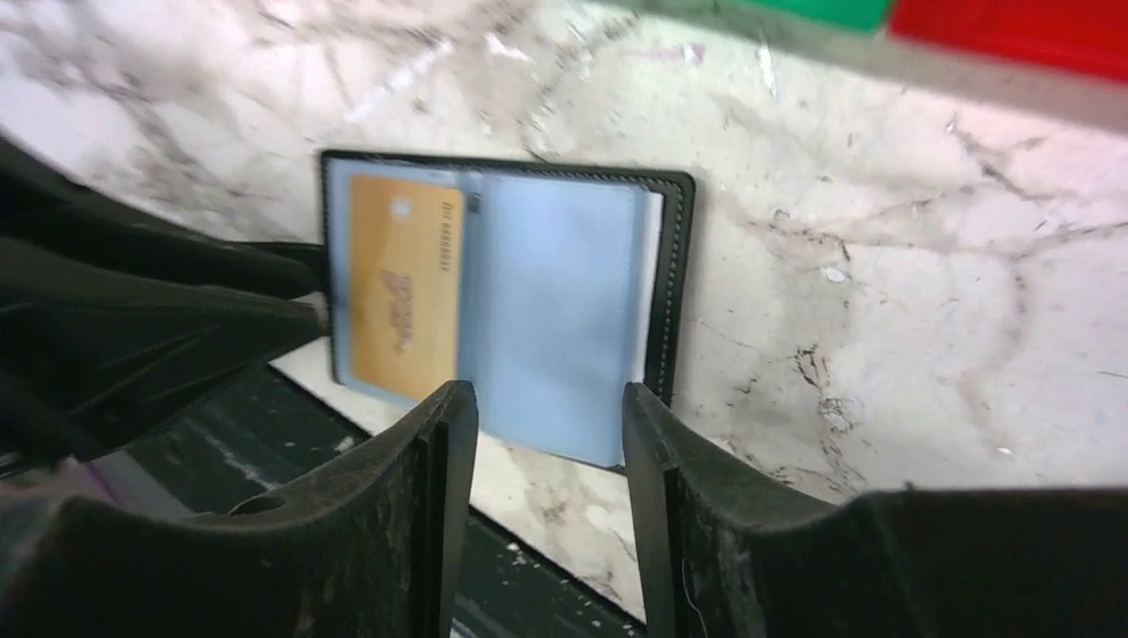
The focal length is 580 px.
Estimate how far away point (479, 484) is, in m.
0.24
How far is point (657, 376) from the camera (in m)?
0.19
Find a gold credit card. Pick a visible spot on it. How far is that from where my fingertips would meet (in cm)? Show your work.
Where the fingertips would meet: pixel (547, 395), depth ≈ 14.9 cm
Gold credit card: pixel (409, 213), depth ≈ 21.4 cm
Forward = object depth − fingertip depth = 21.4 − 14.9 = 6.5 cm
Right of the fingertips ≈ -5.4 cm
Down from the fingertips ≈ -5.9 cm
Total distance = √(forward² + right² + down²) = √(6.5² + (-5.4)² + (-5.9)²) = 10.3 cm
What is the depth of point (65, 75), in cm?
30.9
